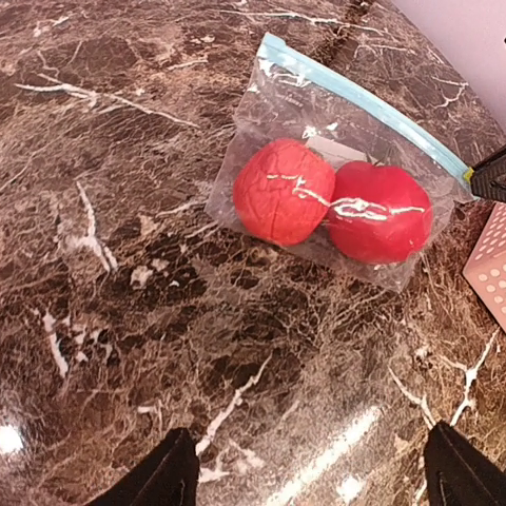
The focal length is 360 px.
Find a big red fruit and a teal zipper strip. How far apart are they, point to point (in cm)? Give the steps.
Big red fruit: pixel (380, 215), depth ≈ 22.7 cm
Teal zipper strip: pixel (274, 50), depth ≈ 19.6 cm
Offset in the image plane ≈ 12.0 cm
Depth offset = 22.7 − 19.6 = 3.1 cm
Distance = √(offset in the image plane² + depth offset²) = √(12.0² + 3.1²) = 12.4 cm
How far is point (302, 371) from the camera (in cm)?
23.6
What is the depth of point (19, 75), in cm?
21.4
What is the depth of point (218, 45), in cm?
31.9
